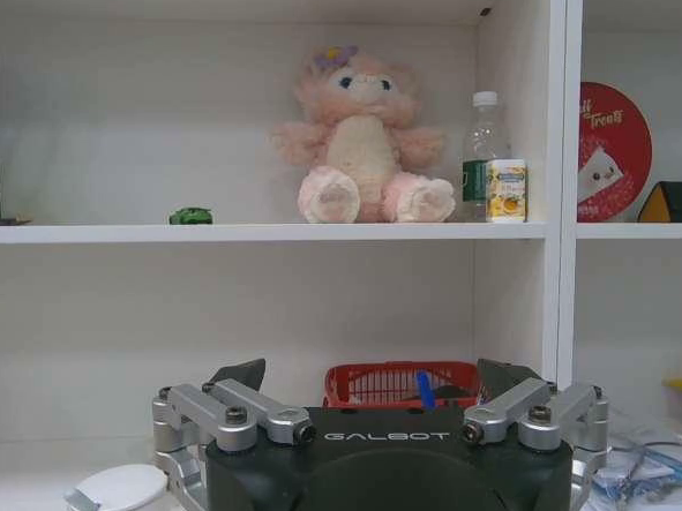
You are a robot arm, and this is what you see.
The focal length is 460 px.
<question>What distance is the spot at pixel column 0, row 358 from the camera at?</question>
<answer>73.7 cm</answer>
<question>What distance is the spot at pixel column 194, row 286 from the camera at?</question>
<answer>74.7 cm</answer>
<question>What distance is the spot at pixel column 94, row 188 from the camera at?</question>
<answer>73.1 cm</answer>
<question>What distance is the spot at pixel column 432, row 230 from the camera at?</question>
<answer>51.5 cm</answer>
<question>What distance is the spot at pixel column 94, row 403 from the camera at?</question>
<answer>74.8 cm</answer>
<question>What distance is the spot at pixel column 399, row 253 from the camera at?</question>
<answer>76.3 cm</answer>
<question>Given 100 cm, is the spot at pixel column 652, row 122 nearer the camera than that? (yes/no)</question>
<answer>Yes</answer>
